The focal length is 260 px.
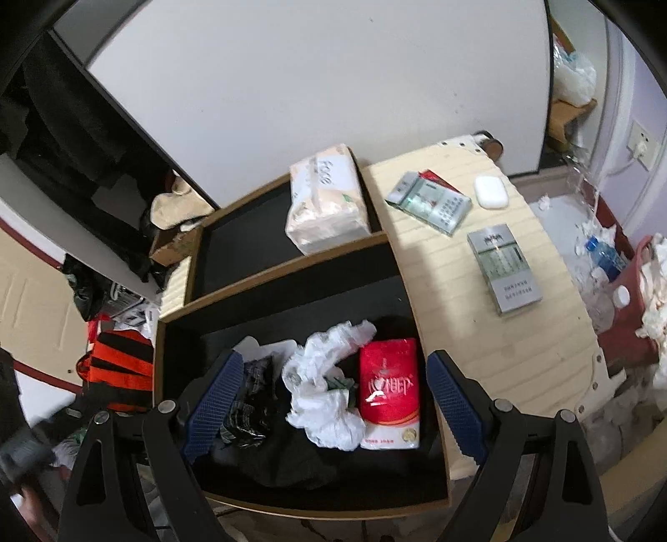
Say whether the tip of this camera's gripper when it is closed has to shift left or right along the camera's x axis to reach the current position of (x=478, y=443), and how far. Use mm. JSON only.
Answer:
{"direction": "right", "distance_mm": 43}

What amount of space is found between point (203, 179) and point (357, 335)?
383mm

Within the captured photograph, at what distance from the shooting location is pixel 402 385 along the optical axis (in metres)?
0.185

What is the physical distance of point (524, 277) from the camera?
0.201 m

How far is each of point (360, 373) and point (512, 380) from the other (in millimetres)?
143

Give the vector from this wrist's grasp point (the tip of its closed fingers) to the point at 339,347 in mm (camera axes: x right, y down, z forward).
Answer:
(3, 10, 53)

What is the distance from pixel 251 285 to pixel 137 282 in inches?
27.95

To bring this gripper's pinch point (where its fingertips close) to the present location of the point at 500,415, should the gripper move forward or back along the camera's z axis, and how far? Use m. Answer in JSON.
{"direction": "back", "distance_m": 0.069}

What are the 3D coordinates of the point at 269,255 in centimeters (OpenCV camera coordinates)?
(-9.0, -3.9, 34.9)

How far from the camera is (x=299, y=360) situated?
7.86 inches

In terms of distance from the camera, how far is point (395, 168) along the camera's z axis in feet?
1.111

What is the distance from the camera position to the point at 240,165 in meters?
0.373

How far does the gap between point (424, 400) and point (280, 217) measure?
0.316 m

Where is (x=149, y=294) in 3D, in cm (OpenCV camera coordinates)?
(-63.0, 3.8, 70.1)

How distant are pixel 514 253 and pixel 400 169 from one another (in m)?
0.202

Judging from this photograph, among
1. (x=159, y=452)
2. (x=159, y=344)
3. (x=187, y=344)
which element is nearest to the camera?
(x=159, y=452)

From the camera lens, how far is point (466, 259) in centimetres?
24.4

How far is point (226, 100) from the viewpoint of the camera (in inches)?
10.46

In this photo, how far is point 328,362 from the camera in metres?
0.178

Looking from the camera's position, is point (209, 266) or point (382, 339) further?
point (209, 266)

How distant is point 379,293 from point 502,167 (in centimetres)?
42.1

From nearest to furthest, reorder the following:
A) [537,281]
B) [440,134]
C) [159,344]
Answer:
[537,281] → [159,344] → [440,134]

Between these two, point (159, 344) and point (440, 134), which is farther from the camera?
point (440, 134)

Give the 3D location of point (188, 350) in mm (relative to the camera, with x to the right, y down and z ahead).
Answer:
(-202, 92, 303)

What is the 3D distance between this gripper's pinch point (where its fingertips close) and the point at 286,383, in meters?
0.097

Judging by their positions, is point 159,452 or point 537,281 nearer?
point 159,452

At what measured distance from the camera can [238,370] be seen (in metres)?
0.098
